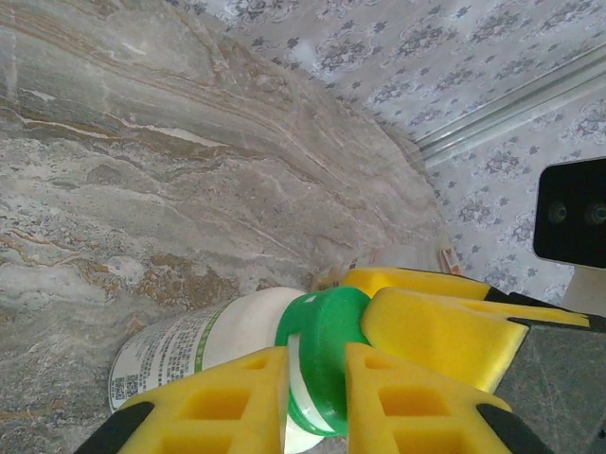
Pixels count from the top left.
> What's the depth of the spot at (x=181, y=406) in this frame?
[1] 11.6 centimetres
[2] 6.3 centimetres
2
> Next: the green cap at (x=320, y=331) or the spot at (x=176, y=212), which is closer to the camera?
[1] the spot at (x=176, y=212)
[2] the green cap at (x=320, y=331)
2
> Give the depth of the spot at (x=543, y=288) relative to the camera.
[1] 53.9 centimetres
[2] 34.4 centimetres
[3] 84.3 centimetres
1
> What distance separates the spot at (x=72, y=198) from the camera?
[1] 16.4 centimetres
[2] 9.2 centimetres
1
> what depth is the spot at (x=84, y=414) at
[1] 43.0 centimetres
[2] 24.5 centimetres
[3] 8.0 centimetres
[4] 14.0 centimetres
4
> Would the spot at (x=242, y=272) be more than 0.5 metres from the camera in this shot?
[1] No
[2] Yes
1
